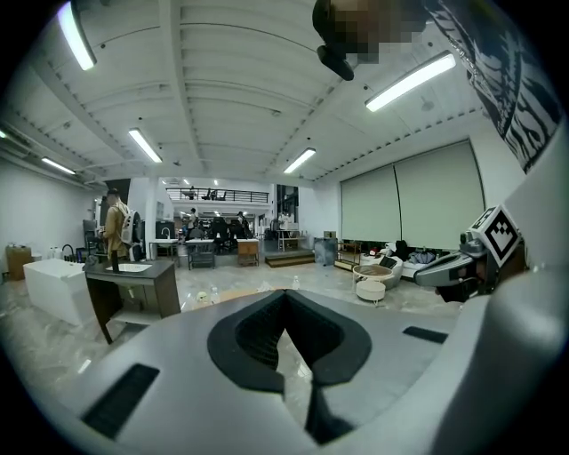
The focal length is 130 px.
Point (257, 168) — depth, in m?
Approximately 3.822m.
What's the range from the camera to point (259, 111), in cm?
Approximately 168.3cm.
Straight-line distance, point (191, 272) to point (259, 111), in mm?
Approximately 3778mm.
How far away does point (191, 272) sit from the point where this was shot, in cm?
Approximately 295.1cm.
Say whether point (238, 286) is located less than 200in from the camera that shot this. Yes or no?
Yes.
